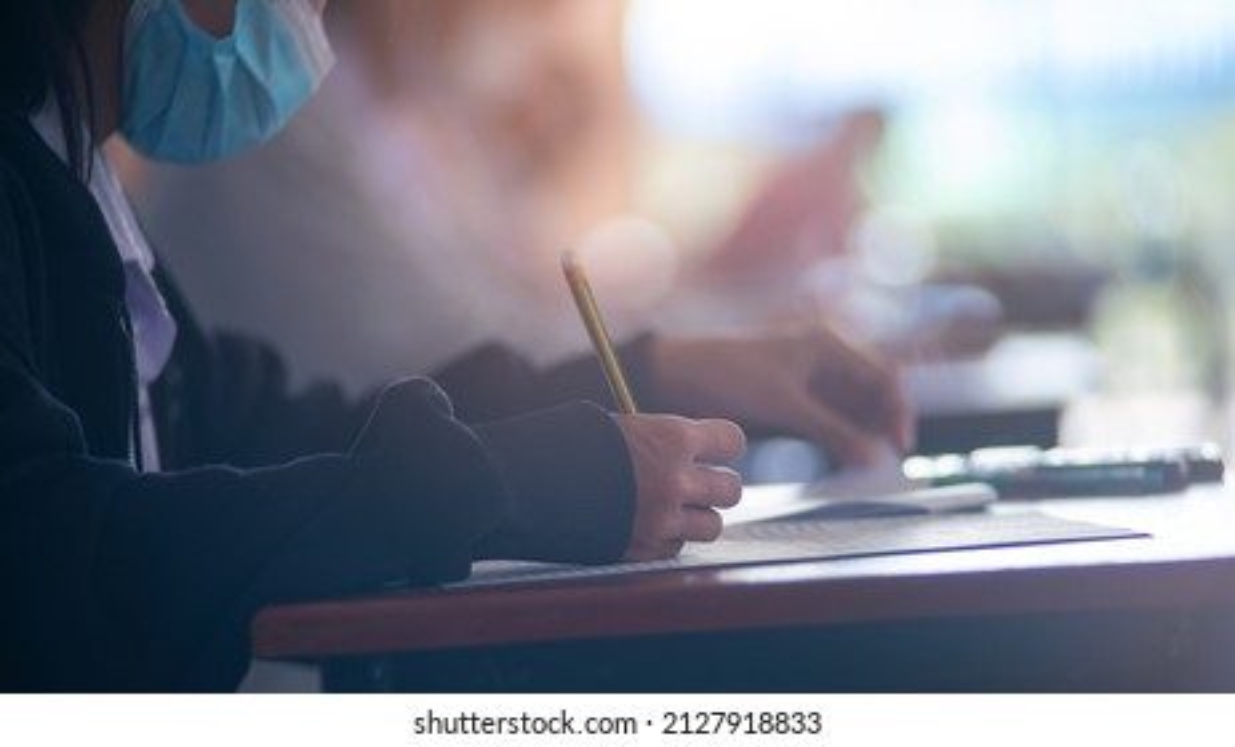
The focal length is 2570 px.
The real-world length of the exam paper seen at (828, 542) comes to approximately 10.6 inches.
